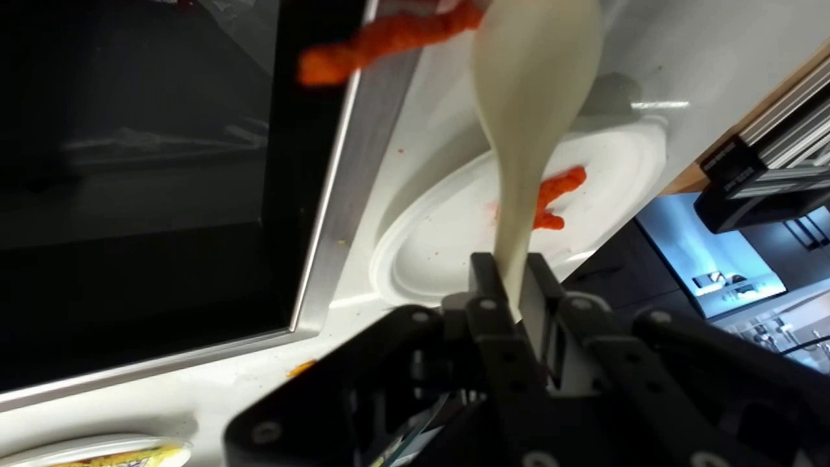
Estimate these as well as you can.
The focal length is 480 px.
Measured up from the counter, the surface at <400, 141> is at 0.0 centimeters.
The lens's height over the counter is 9.9 centimeters.
